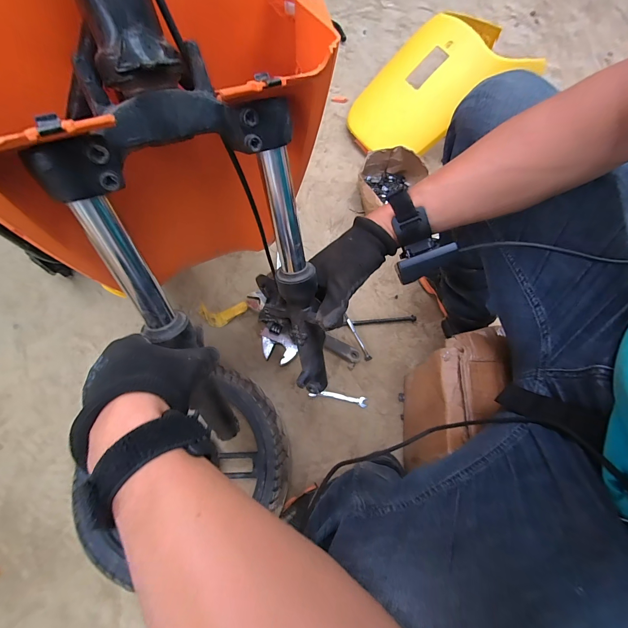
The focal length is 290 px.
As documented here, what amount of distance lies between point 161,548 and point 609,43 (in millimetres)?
1809

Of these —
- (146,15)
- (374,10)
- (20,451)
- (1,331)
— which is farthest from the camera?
(374,10)

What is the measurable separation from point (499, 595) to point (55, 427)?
794 mm

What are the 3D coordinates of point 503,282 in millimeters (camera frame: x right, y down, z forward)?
(258, -42, 400)

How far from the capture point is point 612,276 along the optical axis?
0.308m

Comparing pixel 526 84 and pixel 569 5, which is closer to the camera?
pixel 526 84

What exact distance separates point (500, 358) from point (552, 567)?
1.050ft

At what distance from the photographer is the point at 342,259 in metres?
0.323

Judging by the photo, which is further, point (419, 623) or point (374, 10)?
point (374, 10)

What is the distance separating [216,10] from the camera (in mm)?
274

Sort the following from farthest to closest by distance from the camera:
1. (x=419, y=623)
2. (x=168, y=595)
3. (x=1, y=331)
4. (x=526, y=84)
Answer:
(x=1, y=331), (x=526, y=84), (x=419, y=623), (x=168, y=595)

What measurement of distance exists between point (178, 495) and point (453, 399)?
0.422 m

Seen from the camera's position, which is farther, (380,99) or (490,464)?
(380,99)

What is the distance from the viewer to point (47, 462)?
1.953 ft

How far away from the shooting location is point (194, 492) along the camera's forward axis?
144 millimetres

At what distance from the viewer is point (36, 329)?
2.223 ft

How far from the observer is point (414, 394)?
0.587 m

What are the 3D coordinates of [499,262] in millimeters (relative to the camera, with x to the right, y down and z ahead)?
(247, -68, 390)

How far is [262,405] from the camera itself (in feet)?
1.872

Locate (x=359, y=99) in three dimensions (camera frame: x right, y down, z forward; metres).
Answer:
(0.127, -0.593, 0.813)

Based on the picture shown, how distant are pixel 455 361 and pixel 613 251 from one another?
0.750 ft

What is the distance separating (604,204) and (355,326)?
46.5 cm

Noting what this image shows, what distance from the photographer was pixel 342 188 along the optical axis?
2.733 feet
